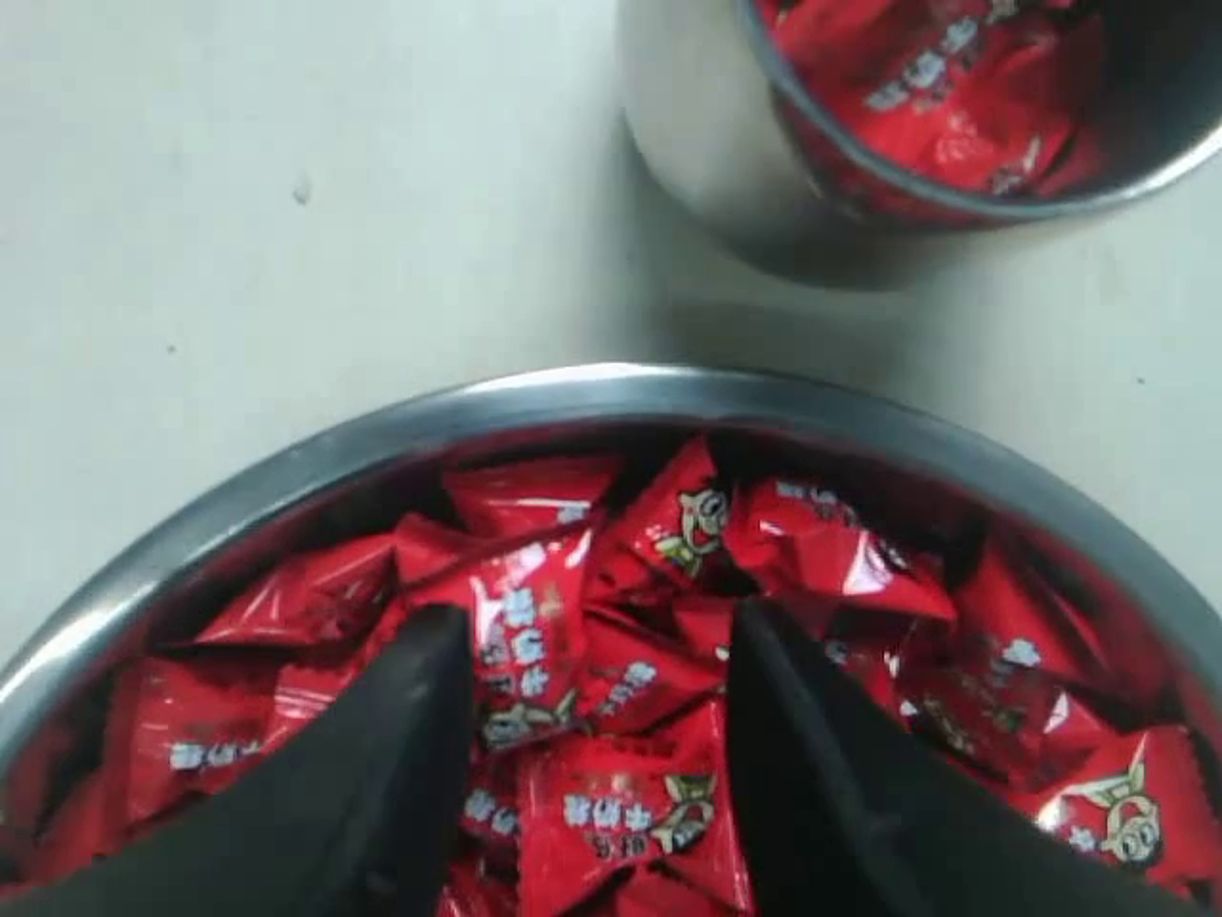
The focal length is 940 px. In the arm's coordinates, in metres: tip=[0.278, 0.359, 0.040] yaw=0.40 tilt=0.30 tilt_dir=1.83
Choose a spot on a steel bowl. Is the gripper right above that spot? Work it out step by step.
Steel bowl: at (573, 394)
Spot straight below the gripper: (597, 639)
Gap right in the picture ≈ -0.004 m
Gap up in the picture ≈ 0.034 m
Picture right, in the arm's axes = (cos(yaw), sin(yaw)) = (cos(0.40), sin(0.40)) = (0.921, 0.389)
Picture up, in the arm's axes = (-sin(yaw), cos(yaw)) = (-0.389, 0.921)
Move = gap right × picture right + gap up × picture up = -0.004 × (0.921, 0.389) + 0.034 × (-0.389, 0.921) = (-0.017, 0.030) m
Goal = tip + move = (0.278, 0.359) + (-0.017, 0.030) = (0.261, 0.389) m
Distance to move = √((-0.017)² + 0.030²) = 0.034 m
Lined up (within 0.02 m)? 0.034 ≥ 0.02, so no
